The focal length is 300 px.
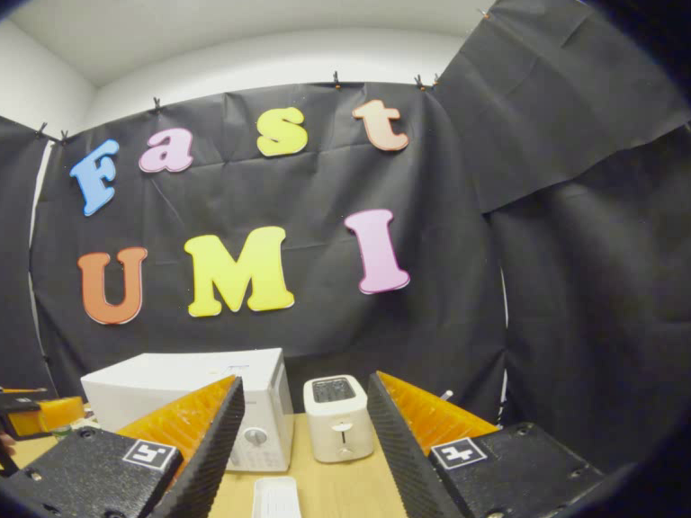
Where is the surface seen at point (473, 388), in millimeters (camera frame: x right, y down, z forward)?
(481, 512, 865)

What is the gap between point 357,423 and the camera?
18.50 inches

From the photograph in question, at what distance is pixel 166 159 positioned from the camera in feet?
2.97

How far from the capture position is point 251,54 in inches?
50.98

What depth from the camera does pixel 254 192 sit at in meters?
0.94

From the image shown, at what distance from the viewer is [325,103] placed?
1043 mm

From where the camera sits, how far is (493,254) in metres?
0.94

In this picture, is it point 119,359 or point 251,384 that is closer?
point 251,384

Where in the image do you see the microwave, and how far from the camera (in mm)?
(184, 380), 444 mm

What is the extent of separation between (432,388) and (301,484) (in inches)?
24.13

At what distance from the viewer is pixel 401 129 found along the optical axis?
1048mm

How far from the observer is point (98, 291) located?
29.41 inches

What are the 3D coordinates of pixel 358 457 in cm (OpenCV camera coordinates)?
(4.9, 45.3, 45.7)

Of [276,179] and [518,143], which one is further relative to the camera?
[276,179]

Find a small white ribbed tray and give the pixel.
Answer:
(278,504)

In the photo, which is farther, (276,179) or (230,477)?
(276,179)

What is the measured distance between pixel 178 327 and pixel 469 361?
1.00m

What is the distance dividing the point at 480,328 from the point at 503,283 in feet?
0.65

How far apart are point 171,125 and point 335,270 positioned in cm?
96.9
